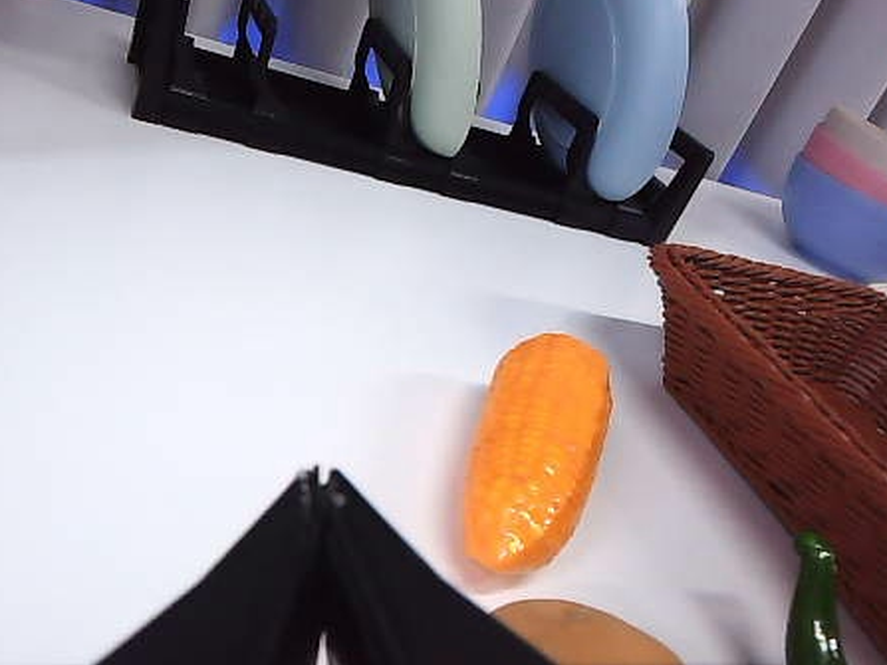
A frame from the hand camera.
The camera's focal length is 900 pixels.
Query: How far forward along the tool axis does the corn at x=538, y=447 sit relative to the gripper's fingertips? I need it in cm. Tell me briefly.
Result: Roughly 15.7 cm.
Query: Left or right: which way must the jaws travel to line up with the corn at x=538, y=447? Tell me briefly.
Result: Easy: right.
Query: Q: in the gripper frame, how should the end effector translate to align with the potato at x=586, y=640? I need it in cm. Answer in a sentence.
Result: Jog 6.3 cm to the right and 7.4 cm down.
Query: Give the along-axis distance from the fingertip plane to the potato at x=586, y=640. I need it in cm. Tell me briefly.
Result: Something like 5.8 cm.
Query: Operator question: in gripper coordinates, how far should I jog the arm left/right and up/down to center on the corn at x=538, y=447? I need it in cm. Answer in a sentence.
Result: The in-plane displacement from the gripper axis to the corn at x=538, y=447 amounts to 7.4 cm to the right and 7.6 cm down.
